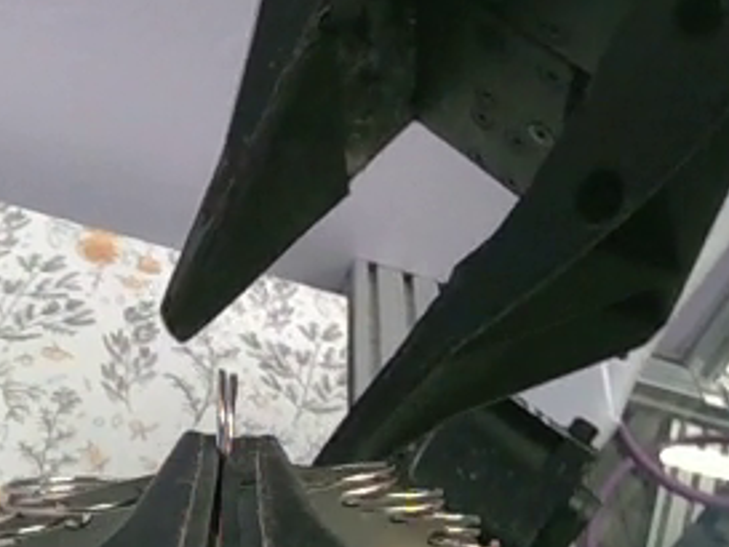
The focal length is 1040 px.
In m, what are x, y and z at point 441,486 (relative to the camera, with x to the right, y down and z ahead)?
(0.036, 0.101, 0.494)

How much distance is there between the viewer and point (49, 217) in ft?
2.457

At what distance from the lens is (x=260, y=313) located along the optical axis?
2.435 ft

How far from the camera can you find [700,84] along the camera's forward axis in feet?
0.494

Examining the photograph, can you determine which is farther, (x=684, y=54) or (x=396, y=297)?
(x=396, y=297)

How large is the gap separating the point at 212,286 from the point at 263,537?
12.7 centimetres

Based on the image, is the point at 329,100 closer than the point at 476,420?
Yes

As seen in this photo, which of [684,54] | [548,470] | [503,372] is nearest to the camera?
[684,54]

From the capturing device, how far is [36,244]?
2.359 ft

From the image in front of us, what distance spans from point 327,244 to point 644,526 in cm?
31.5

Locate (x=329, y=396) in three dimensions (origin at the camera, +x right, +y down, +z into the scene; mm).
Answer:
(-24, 83, 697)

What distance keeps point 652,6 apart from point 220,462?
0.086m

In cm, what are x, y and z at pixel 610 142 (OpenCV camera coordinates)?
(3.7, -2.0, 16.4)

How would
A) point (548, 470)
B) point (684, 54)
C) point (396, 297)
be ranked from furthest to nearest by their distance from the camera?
point (396, 297)
point (548, 470)
point (684, 54)

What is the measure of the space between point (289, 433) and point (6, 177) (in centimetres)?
31.5

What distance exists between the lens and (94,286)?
0.703 metres

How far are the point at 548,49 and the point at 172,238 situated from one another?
2.124 feet

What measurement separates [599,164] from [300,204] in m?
0.080

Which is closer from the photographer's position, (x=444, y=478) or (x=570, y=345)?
(x=570, y=345)

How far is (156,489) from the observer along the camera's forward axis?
114 millimetres

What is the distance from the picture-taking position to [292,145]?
21.3 cm

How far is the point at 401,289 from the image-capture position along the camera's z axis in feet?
2.728

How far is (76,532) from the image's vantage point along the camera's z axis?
14.3cm
